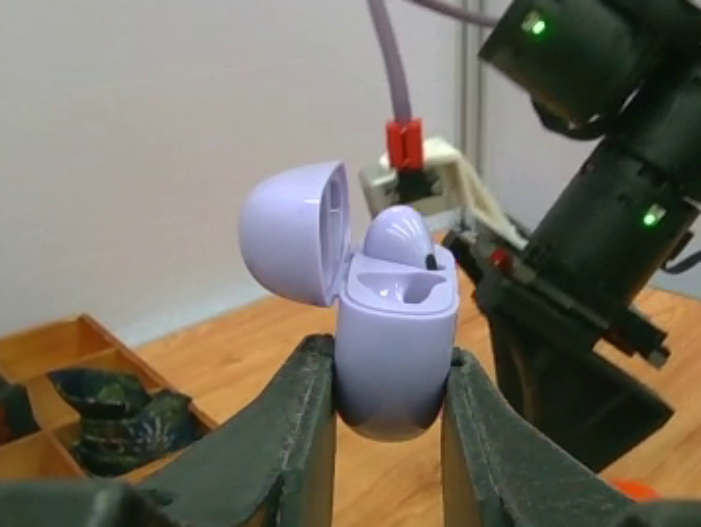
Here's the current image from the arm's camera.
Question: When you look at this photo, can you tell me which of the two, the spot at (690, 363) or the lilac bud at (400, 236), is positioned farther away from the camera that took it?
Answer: The spot at (690, 363) is further away.

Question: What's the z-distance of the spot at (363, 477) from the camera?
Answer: Estimated at 53.0 centimeters.

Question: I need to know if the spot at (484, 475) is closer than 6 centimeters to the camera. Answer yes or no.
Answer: no

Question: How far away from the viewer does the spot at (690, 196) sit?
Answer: It's about 32.1 centimeters away.

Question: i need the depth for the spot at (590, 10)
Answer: About 30.7 centimeters from the camera.

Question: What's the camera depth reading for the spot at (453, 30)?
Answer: The depth is 98.6 centimeters.

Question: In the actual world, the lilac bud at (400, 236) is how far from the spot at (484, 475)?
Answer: About 6.3 centimeters apart.

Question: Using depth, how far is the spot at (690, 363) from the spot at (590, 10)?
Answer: roughly 44.1 centimeters

